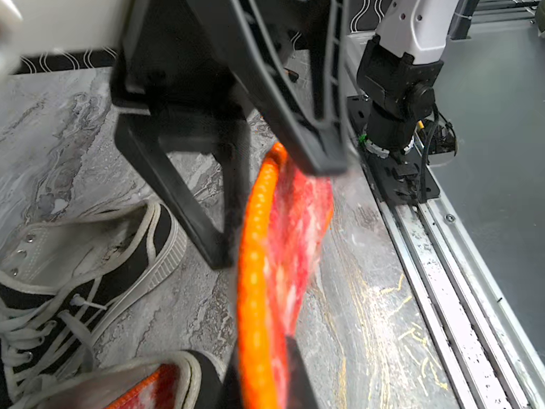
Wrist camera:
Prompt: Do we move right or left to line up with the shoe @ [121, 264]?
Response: left

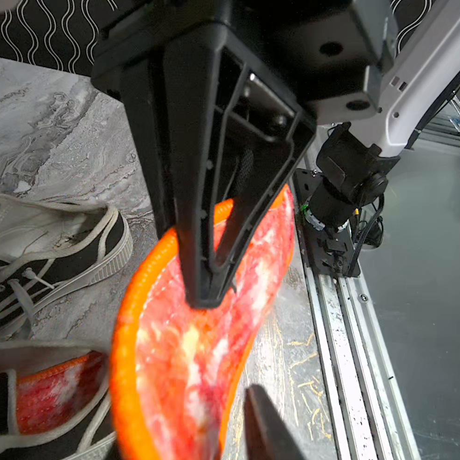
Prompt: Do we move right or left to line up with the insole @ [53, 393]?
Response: left

